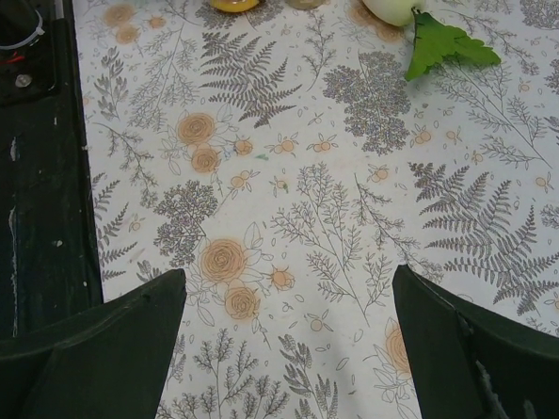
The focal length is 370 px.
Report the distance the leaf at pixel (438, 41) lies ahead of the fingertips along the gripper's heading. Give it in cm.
28.2 cm

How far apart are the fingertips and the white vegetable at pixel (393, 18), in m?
0.359 m

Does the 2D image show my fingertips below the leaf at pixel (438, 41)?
yes

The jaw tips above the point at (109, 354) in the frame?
yes

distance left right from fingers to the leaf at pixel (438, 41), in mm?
right 139 mm

